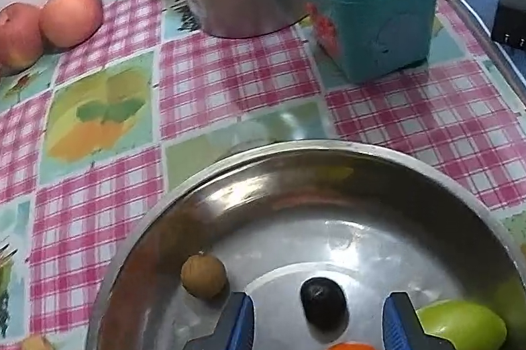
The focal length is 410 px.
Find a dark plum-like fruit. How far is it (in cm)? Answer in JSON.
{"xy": [322, 302], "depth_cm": 19.7}
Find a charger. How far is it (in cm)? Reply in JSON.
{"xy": [518, 10], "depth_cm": 25.9}
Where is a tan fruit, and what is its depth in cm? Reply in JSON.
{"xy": [204, 275], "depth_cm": 21.2}
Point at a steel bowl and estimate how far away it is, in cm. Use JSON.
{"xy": [156, 248], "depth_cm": 22.2}
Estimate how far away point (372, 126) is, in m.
0.27
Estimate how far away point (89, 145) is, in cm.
29.7
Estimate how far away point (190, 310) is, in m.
0.23
